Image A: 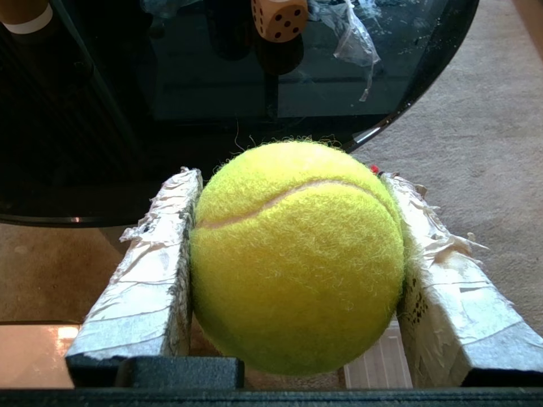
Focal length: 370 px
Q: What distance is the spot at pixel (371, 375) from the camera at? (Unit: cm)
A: 65.8
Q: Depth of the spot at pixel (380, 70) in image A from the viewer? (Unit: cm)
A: 39.6
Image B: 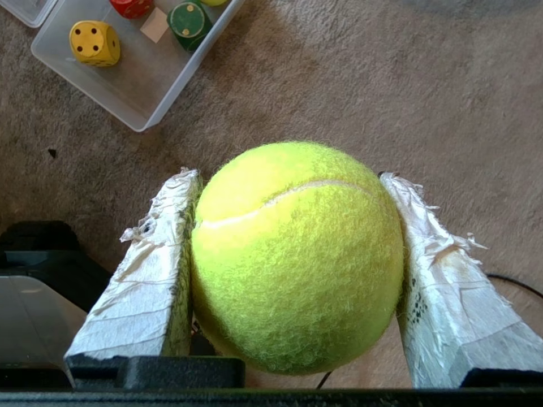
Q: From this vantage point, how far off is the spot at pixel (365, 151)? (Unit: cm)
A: 56.4
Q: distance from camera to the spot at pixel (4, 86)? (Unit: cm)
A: 53.9
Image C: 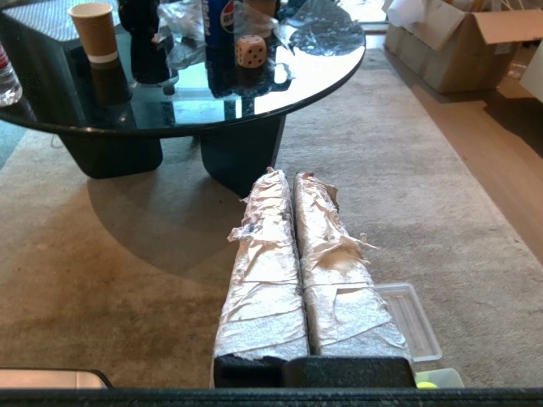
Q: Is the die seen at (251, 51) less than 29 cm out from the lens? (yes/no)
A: No
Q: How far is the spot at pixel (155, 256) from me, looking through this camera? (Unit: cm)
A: 95.2
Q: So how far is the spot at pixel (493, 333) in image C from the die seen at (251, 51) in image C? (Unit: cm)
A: 77.6
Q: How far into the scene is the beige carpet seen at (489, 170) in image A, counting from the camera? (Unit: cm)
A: 82.2
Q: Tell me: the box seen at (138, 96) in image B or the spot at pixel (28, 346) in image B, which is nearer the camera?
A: spot at pixel (28, 346) in image B
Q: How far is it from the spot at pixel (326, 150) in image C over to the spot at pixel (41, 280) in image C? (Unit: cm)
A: 92.6
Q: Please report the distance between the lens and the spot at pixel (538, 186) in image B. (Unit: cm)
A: 58.1
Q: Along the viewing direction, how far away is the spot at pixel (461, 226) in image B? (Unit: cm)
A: 58.7
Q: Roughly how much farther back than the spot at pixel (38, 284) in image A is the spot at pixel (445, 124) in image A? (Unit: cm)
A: 14.9
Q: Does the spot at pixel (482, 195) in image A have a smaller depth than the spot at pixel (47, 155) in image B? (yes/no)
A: No
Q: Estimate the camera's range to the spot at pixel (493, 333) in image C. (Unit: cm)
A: 79.1
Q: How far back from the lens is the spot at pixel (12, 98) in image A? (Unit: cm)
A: 38.6
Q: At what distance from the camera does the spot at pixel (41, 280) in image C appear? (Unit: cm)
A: 86.5
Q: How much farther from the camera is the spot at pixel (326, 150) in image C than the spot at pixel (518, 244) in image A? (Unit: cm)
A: 51.5
